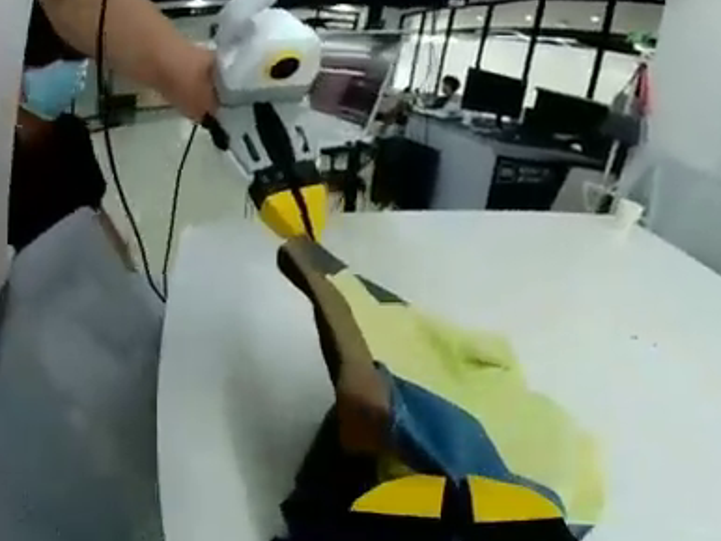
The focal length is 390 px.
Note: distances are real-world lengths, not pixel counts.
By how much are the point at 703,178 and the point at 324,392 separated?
132.0cm

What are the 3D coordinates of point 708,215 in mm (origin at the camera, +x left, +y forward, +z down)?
(-1107, 906, -205)

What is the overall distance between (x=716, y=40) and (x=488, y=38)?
352.2 centimetres

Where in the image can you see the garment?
[473,385]

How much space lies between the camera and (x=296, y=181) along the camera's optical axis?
28.8cm

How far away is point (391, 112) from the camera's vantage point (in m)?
4.47

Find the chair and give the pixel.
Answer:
(34, 461)

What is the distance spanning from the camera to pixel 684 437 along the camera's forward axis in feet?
0.94

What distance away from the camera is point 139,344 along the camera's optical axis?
36.9cm

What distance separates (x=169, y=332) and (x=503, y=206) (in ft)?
7.40

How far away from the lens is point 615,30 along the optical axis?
2685mm

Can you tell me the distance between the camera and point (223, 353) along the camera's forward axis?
0.39 metres

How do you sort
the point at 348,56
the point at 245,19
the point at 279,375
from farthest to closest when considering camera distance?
the point at 348,56 > the point at 279,375 > the point at 245,19

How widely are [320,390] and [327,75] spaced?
31.98 inches

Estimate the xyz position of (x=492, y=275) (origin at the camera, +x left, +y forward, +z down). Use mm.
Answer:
(-201, 584, 7)

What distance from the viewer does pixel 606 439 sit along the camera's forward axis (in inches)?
11.78

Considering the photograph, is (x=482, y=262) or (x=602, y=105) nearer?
(x=482, y=262)

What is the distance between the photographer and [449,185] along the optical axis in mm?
2572
